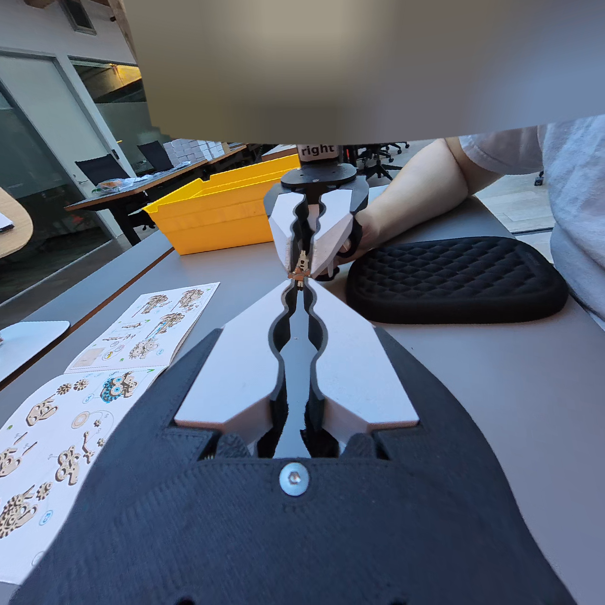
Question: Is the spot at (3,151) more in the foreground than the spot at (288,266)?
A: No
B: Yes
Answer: A

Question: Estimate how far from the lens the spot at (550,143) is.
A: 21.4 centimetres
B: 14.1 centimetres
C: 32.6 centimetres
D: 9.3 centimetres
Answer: A

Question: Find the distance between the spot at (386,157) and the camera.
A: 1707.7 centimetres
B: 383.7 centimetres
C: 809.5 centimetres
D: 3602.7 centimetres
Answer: B

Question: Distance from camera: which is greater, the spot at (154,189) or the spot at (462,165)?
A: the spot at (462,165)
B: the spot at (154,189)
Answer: B

